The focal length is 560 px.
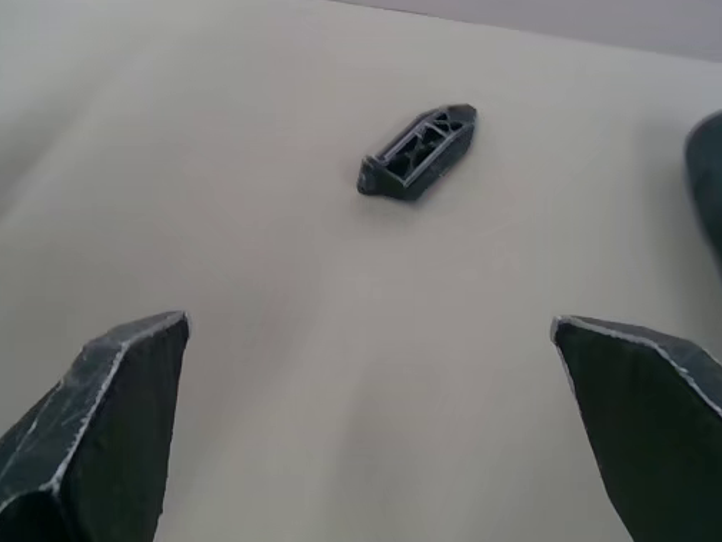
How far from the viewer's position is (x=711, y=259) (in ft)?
0.75

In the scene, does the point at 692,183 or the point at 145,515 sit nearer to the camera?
the point at 145,515

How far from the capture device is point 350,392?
18.8 cm

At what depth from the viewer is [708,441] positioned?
0.07 m

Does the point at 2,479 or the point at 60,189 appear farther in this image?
the point at 60,189

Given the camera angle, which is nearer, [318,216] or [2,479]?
[2,479]

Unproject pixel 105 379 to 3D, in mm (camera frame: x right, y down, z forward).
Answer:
(-31, 13, 66)

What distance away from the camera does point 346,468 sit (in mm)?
172

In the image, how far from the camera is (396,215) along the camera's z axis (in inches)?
9.38

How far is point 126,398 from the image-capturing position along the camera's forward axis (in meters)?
0.07

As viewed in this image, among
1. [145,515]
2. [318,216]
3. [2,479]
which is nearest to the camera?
[2,479]

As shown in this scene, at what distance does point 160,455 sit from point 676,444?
71mm

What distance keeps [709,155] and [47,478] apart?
0.881 feet

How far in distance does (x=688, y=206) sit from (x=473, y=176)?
9.2 cm

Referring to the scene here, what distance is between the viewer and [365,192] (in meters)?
0.24

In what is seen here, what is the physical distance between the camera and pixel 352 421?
0.594ft

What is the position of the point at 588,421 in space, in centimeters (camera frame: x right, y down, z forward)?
(3.8, 2.5, 9.4)

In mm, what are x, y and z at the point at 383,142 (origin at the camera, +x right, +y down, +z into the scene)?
(11, -60, 261)

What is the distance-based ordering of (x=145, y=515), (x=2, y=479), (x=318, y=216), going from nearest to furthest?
(x=2, y=479) → (x=145, y=515) → (x=318, y=216)

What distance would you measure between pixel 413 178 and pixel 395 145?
0.057 feet

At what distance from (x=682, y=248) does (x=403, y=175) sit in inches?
4.59

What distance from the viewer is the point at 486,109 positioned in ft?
0.90
